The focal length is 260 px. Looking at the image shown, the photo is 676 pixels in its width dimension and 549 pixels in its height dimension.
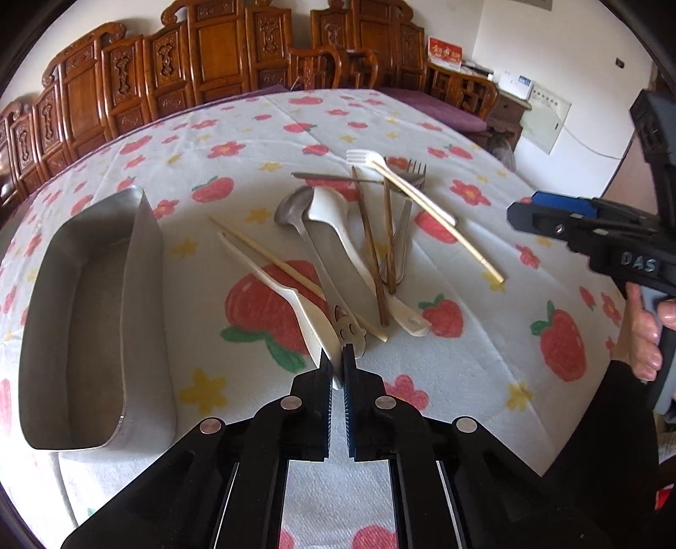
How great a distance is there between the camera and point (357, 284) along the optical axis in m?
0.188

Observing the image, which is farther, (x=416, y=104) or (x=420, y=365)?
(x=416, y=104)

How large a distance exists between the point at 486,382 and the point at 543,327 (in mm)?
92

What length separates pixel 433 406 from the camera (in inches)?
5.49

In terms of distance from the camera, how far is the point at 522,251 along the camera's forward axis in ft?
0.759

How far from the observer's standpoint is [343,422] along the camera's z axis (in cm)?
13.2

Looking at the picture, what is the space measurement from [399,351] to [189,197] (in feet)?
0.842

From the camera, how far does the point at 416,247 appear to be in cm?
21.5

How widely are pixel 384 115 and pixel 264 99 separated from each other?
0.941ft

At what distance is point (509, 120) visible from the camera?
107.8cm

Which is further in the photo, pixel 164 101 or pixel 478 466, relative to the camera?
pixel 164 101

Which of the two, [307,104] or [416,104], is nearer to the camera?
[307,104]

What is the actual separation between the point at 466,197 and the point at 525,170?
167.4 centimetres

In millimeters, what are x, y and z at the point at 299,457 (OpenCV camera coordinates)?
(-11, 49, 63)

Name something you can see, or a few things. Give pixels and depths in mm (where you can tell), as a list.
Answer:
- metal tray (76, 321)
- fruit-print tablecloth (464, 359): 158 mm
- white plastic utensil (292, 296)

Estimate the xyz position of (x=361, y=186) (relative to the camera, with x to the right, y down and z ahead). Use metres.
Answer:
(0.026, -0.109, 0.263)

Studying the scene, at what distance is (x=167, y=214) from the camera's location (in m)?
0.221

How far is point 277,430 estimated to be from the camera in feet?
0.205
